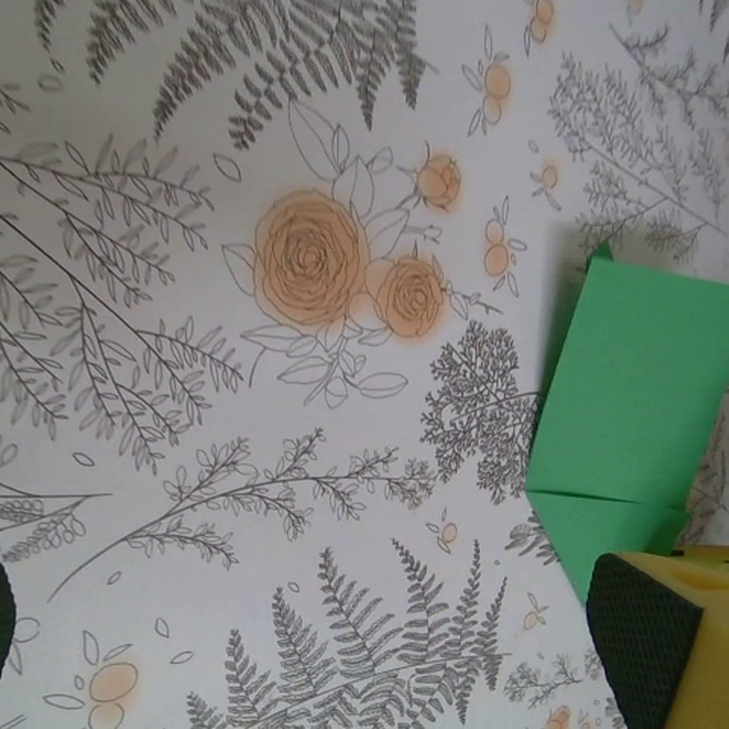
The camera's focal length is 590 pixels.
With respect to the gripper, is the green paper seen at 655,337 located on the left or on the right?
Right, no doubt.

Tell me how much farther the gripper must advance to line up with the green paper seen at 655,337.
Approx. 15.8 centimeters.

